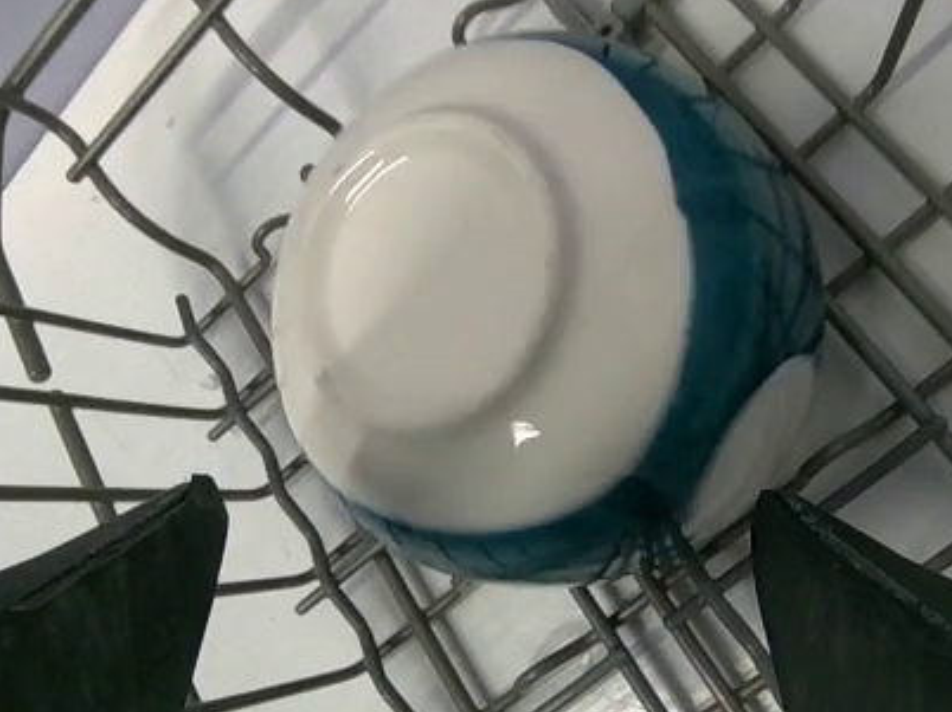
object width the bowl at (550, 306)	10.3 cm
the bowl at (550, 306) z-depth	15.4 cm
